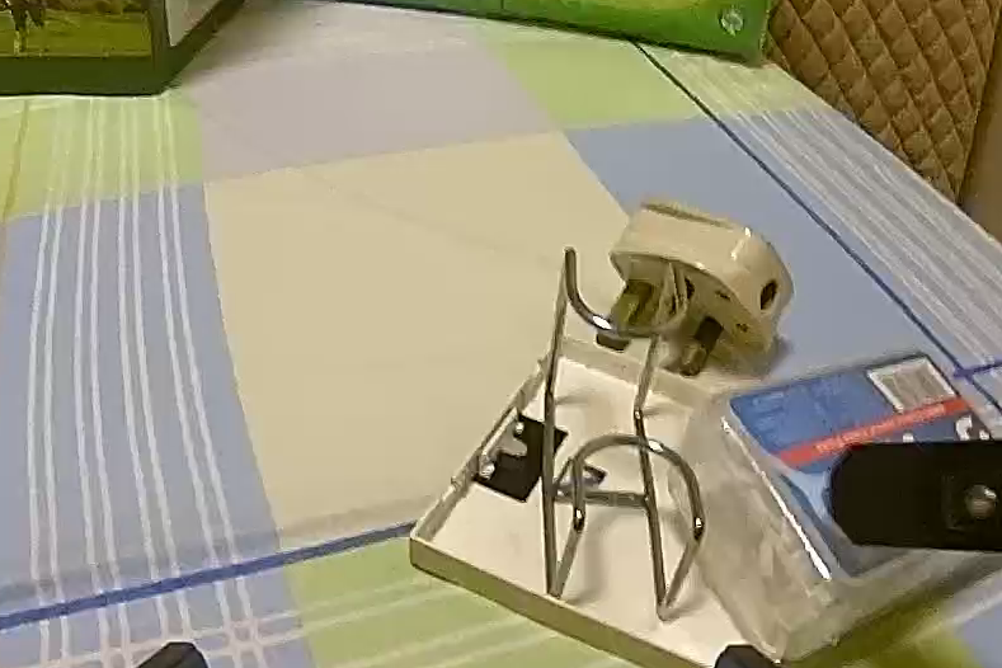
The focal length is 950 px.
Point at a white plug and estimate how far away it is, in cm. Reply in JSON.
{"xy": [737, 285], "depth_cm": 24.1}
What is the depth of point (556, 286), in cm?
29.8
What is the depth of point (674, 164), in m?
0.359
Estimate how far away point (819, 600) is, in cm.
17.7
